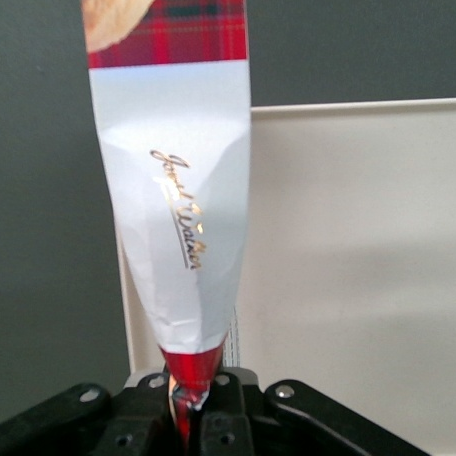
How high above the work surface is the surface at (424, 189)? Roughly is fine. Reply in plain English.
The surface at (424, 189) is 0 mm above the work surface.
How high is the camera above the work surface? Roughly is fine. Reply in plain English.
The camera is 262 mm above the work surface.
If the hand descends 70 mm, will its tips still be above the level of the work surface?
yes
